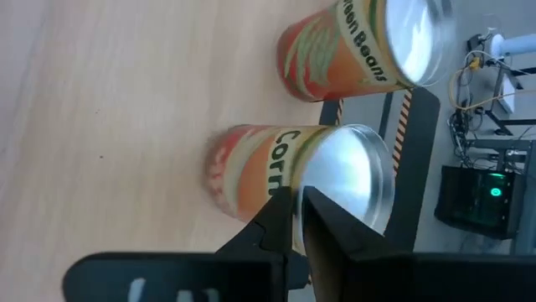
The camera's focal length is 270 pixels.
Input: Give the two-axis move, ignoring depth, that centers the gripper on the can at (371, 46). Report lengths in centimetres.
Output: right: 4.3, up: 5.7
Input: Along the approach vector, what's the offset from the TCP to the can at (371, 46)? Report lengths in centimetres. Leave out the unit.
Output: 5.8
